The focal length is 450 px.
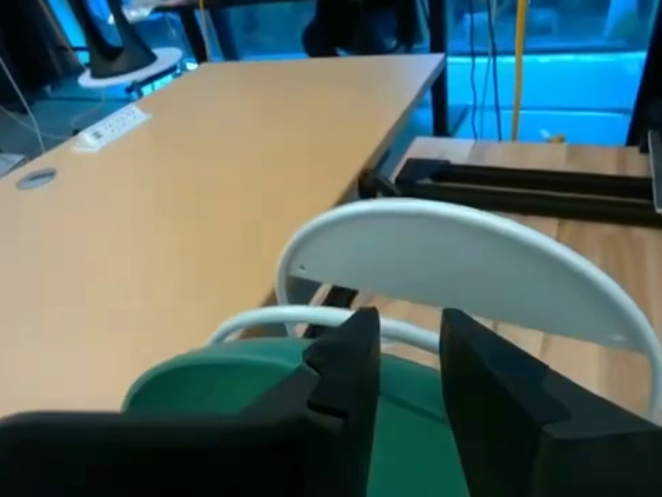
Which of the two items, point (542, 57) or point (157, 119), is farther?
point (542, 57)

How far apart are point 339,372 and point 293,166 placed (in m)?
0.683

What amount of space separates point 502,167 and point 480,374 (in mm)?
563

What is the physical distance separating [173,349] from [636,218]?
0.515m

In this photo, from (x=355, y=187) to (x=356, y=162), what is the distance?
0.057 metres

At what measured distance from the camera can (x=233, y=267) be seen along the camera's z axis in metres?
0.551

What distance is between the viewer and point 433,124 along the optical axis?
6.795ft

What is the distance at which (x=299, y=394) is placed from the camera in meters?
0.065

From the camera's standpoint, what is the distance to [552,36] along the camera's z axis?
2.651 meters

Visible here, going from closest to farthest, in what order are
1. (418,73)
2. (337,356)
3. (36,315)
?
(337,356) → (36,315) → (418,73)

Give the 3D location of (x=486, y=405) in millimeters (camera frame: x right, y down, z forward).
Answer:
(25, 25, 70)

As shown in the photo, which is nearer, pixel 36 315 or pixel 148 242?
pixel 36 315

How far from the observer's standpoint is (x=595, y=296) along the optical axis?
0.519ft

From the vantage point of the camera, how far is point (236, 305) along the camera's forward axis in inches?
19.56

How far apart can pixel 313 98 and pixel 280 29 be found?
2001mm

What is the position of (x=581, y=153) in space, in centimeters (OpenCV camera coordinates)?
(34.7, -13.1, 59.8)

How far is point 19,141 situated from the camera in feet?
9.523

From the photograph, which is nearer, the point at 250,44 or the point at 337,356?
the point at 337,356

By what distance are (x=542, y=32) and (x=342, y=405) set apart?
3213mm

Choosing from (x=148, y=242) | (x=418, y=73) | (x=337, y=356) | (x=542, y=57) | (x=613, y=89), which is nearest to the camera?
(x=337, y=356)

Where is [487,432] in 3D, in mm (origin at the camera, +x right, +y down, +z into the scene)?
(25, 29, 69)

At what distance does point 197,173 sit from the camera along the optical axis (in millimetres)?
770

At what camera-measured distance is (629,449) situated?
1.44 inches
